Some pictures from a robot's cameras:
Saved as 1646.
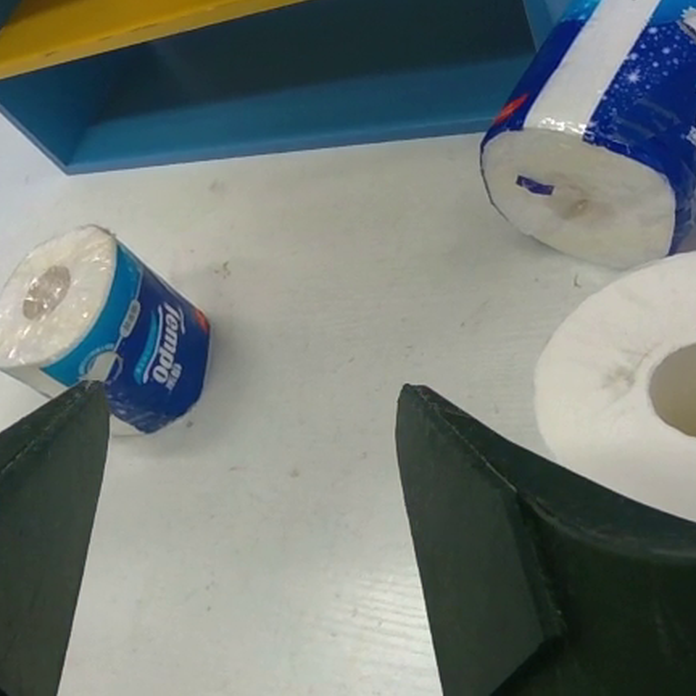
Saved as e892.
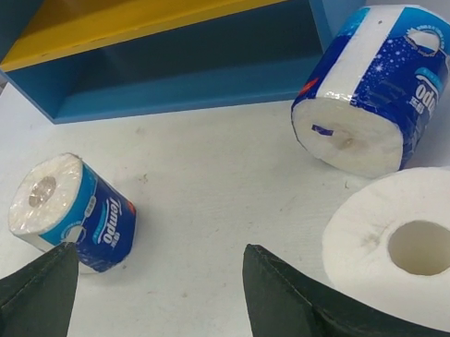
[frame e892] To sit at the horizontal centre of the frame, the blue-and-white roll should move right.
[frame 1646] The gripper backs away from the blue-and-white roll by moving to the right.
